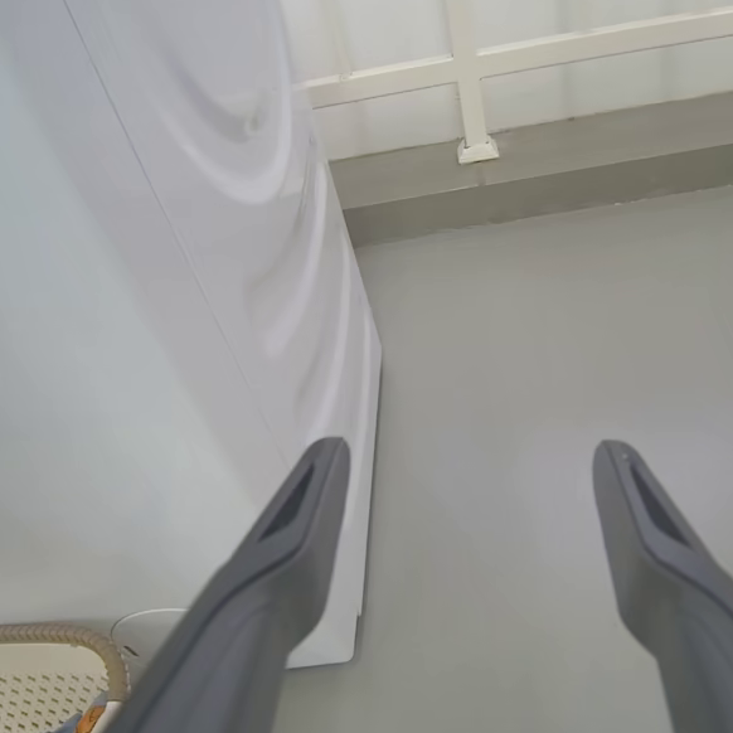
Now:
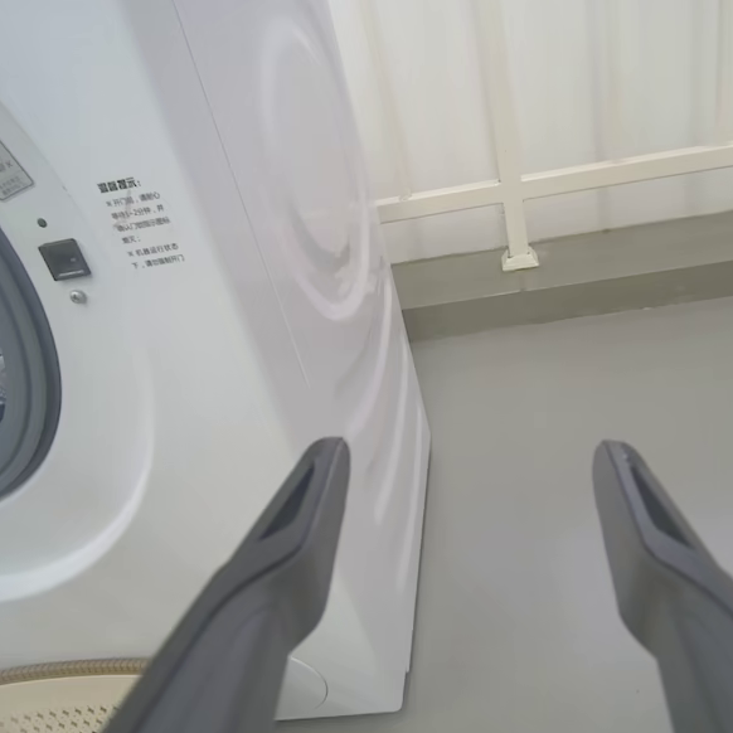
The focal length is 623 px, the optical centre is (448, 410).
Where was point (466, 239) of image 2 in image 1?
[418, 130]
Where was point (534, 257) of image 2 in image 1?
[494, 147]
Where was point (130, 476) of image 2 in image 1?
out of view
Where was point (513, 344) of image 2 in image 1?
[471, 248]
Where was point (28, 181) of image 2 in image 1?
out of view
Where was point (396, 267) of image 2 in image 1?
[336, 162]
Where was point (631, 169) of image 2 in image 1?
[601, 42]
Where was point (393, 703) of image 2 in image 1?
[346, 651]
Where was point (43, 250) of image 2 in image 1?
out of view
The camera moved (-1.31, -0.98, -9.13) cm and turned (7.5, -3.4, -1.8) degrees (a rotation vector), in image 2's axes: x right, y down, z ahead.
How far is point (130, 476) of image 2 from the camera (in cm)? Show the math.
In image 1: out of view, so can't triangulate
Depth by eye ≈ 42.7 cm
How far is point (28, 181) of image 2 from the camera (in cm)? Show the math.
In image 1: out of view, so can't triangulate
Depth by eye ≈ 33.4 cm
